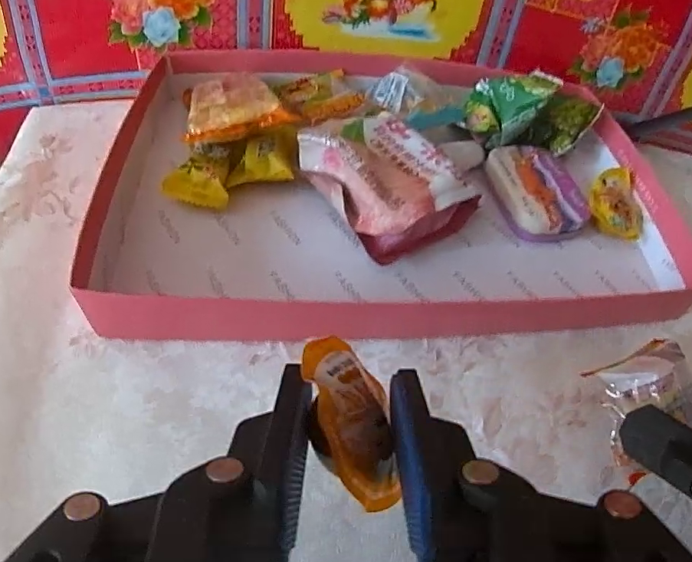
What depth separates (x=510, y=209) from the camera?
0.717ft

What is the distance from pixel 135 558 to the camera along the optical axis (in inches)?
2.46

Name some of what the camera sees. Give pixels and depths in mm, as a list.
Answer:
- orange snack packet (347,412): 110 mm
- pink tray (388,311): 157 mm
- pink bag (388,180): 191 mm

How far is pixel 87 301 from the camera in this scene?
0.144m

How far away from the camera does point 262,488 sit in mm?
77

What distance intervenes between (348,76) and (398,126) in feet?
0.248

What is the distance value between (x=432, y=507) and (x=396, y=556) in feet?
0.257

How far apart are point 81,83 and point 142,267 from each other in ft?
0.525

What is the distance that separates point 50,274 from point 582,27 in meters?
0.329

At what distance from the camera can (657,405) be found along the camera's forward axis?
127 millimetres

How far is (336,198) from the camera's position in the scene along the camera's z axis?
19.4 centimetres

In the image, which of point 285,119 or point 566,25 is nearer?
point 285,119

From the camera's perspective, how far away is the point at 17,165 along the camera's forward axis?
8.40 inches

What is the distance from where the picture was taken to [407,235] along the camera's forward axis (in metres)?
0.191

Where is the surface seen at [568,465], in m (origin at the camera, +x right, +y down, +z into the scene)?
(0.085, 0.072, 0.157)

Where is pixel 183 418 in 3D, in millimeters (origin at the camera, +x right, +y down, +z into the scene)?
(-57, 49, 153)

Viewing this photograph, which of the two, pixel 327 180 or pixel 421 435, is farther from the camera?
pixel 327 180

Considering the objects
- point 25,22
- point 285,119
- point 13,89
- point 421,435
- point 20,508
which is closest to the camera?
point 421,435
